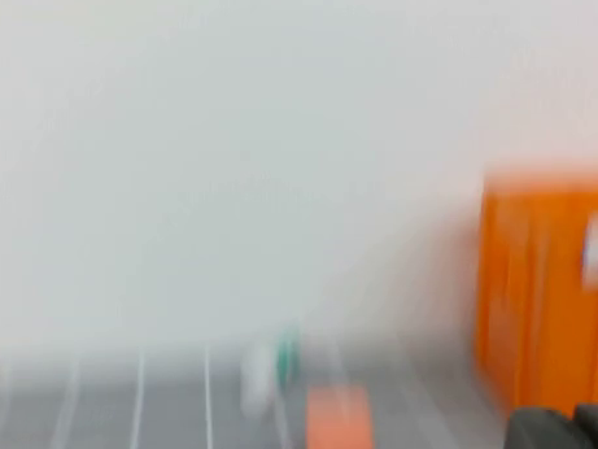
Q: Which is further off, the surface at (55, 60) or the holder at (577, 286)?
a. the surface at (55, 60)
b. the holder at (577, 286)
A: a. the surface at (55, 60)
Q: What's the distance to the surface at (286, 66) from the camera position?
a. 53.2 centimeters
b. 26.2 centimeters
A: a. 53.2 centimeters
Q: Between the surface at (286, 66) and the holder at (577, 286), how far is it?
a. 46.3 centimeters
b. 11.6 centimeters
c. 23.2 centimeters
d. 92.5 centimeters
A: c. 23.2 centimeters
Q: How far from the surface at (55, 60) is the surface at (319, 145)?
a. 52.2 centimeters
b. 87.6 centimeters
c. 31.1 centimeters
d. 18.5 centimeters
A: d. 18.5 centimeters
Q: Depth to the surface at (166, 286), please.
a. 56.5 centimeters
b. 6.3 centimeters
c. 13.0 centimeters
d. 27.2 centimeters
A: a. 56.5 centimeters
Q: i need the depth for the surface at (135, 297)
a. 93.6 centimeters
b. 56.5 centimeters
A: b. 56.5 centimeters
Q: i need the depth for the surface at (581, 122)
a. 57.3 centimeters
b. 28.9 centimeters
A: a. 57.3 centimeters
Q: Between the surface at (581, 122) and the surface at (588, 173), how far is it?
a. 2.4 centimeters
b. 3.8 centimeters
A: b. 3.8 centimeters
